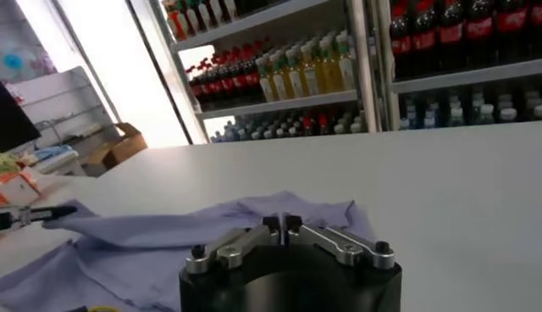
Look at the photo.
1. Work out how far the shirt at <170, 233> is from the camera's viewpoint. Report lengths in centimetres. Answer in JSON.
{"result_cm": 44.3}
2. What's the camera's distance to the spot at pixel <445, 153> in centimetres? Answer in JSON.
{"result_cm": 42.3}
3. Camera distance of the spot at pixel <334, 38> in centimetres? Answer in JSON.
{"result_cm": 104.0}
4. Which is closest to the camera between the spot at pixel <106, 23> and the spot at pixel <381, 103>? Answer in JSON.
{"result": "spot at pixel <381, 103>"}
